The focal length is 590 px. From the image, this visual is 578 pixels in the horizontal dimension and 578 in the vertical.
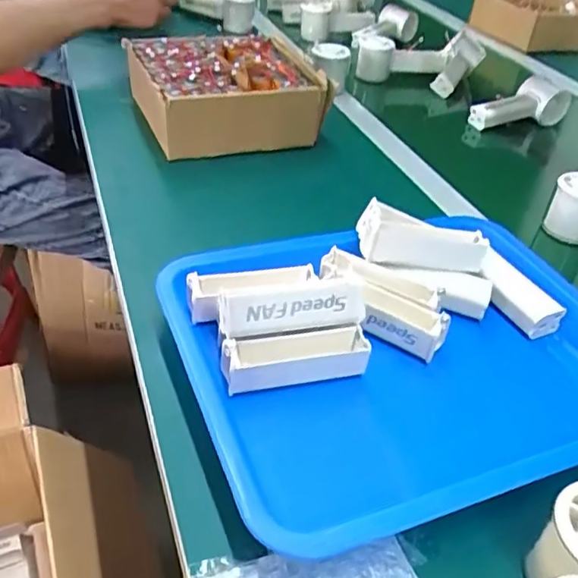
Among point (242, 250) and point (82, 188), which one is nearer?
point (242, 250)

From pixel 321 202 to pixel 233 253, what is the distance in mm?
355

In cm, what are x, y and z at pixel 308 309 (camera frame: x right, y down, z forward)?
(1.3, 1.4, 41.4)

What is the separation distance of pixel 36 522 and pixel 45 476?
0.144 m

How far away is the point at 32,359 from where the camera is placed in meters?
1.338

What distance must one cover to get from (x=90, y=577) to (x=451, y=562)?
0.603 m

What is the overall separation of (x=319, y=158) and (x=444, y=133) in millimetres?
425

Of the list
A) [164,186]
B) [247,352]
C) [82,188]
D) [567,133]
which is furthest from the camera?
[567,133]

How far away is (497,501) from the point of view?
0.348 meters

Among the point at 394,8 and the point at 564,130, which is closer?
the point at 564,130

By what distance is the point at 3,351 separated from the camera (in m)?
1.312

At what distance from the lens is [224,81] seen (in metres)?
0.701

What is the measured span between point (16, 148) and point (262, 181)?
0.554m

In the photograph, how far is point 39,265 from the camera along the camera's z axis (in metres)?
1.133

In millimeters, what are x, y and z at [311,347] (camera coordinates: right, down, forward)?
(16, 42, 427)

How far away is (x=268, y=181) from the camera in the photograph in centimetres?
77.7

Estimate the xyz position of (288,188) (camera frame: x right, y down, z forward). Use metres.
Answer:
(0.000, -0.132, 0.779)

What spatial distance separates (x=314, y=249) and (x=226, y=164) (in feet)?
0.882

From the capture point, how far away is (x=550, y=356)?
1.632ft

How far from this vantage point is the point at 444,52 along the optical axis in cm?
107.9

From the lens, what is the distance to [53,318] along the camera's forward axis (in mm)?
1264

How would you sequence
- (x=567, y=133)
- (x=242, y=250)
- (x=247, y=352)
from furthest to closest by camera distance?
1. (x=567, y=133)
2. (x=242, y=250)
3. (x=247, y=352)

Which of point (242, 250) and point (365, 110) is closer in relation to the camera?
point (242, 250)
